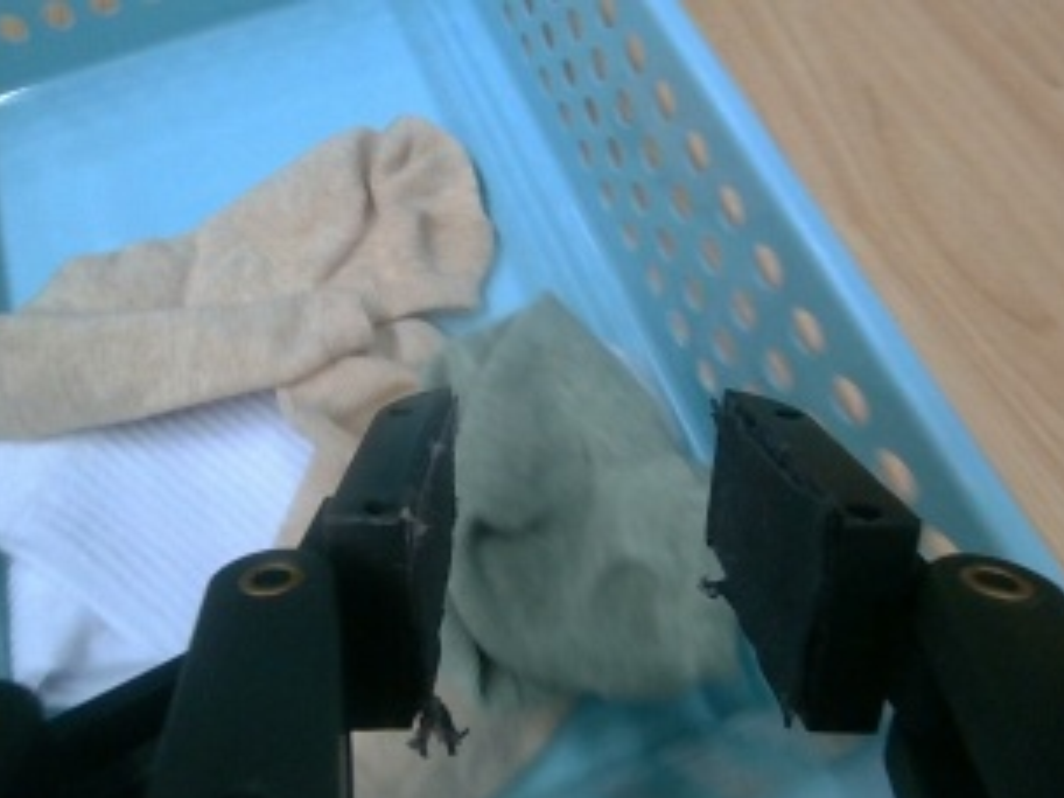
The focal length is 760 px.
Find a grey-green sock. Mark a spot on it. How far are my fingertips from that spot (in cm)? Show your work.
Where the fingertips would meet: pixel (569, 463), depth ≈ 11.2 cm
Grey-green sock: pixel (582, 509), depth ≈ 15.8 cm
Forward = object depth − fingertip depth = 15.8 − 11.2 = 4.6 cm
Right of the fingertips ≈ 0.6 cm
Down from the fingertips ≈ 1.2 cm
Straight-line distance = √(forward² + right² + down²) = √(4.6² + 0.6² + 1.2²) = 4.8 cm
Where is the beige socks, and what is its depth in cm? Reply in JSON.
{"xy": [278, 278], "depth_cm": 21.5}
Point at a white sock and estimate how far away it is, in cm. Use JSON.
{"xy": [134, 509], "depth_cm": 18.3}
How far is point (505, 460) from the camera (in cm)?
14.7
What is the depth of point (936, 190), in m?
0.234
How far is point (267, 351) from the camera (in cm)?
18.4
